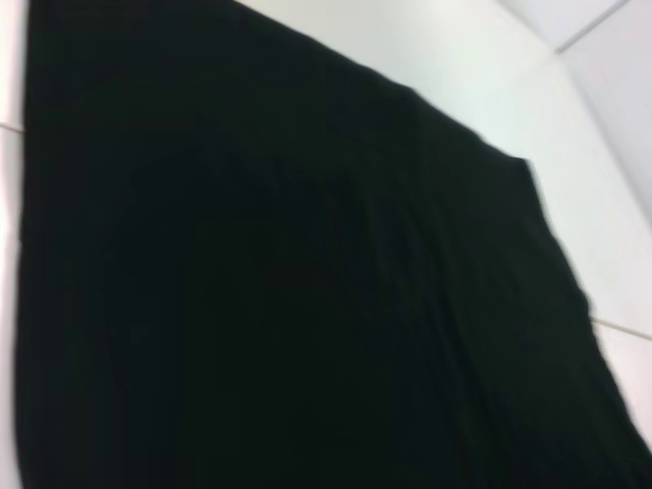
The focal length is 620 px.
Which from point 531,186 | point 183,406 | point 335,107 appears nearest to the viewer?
point 183,406

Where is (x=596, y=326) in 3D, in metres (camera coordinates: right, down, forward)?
(0.259, 0.073, 0.584)

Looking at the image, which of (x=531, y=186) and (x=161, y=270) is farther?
(x=531, y=186)

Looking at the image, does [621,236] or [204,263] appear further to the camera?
[621,236]

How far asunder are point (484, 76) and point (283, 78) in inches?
14.67

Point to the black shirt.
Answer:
(286, 286)

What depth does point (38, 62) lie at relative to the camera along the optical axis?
1.001 ft

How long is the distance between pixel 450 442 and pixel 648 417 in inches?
11.56

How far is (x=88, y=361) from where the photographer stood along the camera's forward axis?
0.801 ft

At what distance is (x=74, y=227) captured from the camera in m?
0.27

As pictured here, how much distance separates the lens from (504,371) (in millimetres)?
434

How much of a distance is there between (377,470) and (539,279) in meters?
0.29

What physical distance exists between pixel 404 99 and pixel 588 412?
0.30m

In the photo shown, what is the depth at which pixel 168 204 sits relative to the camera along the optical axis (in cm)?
31.3

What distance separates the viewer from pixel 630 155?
97.9 centimetres

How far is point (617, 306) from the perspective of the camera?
2.108ft

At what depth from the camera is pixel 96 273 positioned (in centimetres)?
26.6

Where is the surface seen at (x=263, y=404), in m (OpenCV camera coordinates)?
(-0.026, 0.073, 0.287)
